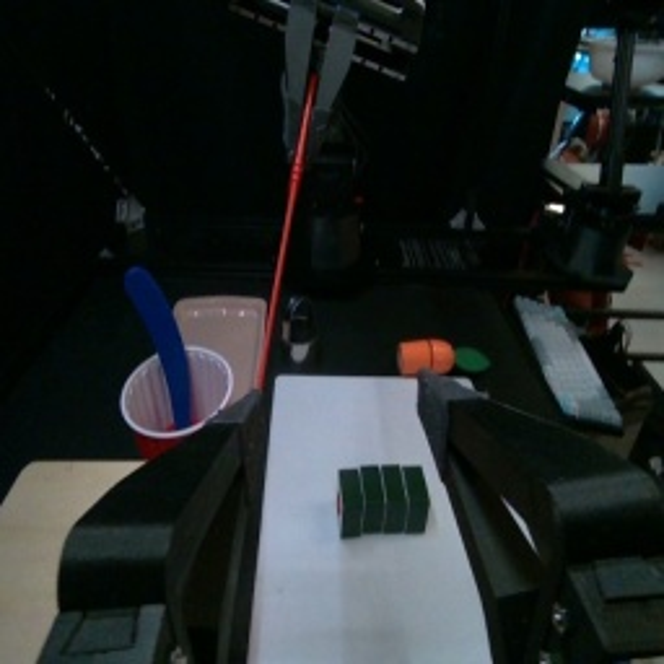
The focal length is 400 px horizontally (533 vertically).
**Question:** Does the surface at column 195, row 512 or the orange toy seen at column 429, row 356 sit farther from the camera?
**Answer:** orange toy seen at column 429, row 356

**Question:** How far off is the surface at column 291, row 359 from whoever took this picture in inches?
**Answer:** 19.7

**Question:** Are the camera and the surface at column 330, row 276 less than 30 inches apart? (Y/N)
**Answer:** Y.

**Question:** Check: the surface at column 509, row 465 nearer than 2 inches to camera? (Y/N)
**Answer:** N.

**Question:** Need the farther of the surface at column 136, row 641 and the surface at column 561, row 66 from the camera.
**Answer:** surface at column 561, row 66

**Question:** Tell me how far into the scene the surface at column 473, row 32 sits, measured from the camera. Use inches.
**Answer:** 24.2

